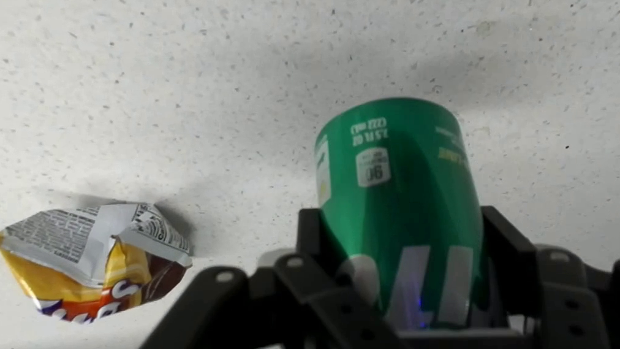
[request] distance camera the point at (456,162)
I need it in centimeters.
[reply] 14.5 centimeters or so.
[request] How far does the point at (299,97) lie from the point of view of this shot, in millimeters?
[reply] I'd estimate 257 millimeters.
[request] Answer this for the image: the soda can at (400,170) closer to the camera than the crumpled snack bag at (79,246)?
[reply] Yes.
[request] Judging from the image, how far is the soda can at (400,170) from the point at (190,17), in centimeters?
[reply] It's about 13.5 centimeters.
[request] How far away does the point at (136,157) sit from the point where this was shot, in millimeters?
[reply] Maybe 281 millimeters.
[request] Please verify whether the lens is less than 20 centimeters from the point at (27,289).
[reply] No.
